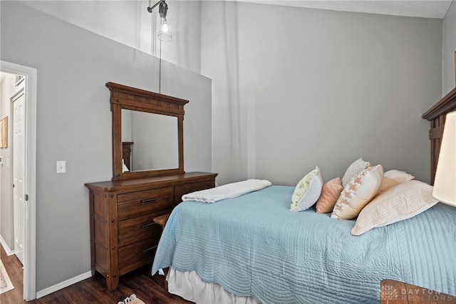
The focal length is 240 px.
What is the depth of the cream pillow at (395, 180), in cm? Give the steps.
Edge pixels: (380, 190), (414, 176)
Real size ≈ 26.1 cm
Size in pixels = sqrt((414 - 380)^2 + (190 - 176)^2) = 37 px
Depth = focal length * real size / size in pixels = 240 * 26.1 / 37 = 169.3 cm
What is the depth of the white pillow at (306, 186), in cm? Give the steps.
Edge pixels: (317, 166), (295, 211)
Real size ≈ 36.3 cm
Size in pixels = sqrt((317 - 295)^2 + (211 - 166)^2) = 50 px
Depth = focal length * real size / size in pixels = 240 * 36.3 / 50 = 174.2 cm
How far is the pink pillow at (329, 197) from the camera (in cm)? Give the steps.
Edge pixels: (338, 177), (320, 213)
Real size ≈ 28.6 cm
Size in pixels = sqrt((338 - 320)^2 + (213 - 177)^2) = 40 px
Depth = focal length * real size / size in pixels = 240 * 28.6 / 40 = 171.6 cm
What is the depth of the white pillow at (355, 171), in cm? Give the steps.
Edge pixels: (342, 184), (369, 162)
Real size ≈ 30.3 cm
Size in pixels = sqrt((369 - 342)^2 + (184 - 162)^2) = 35 px
Depth = focal length * real size / size in pixels = 240 * 30.3 / 35 = 207.8 cm
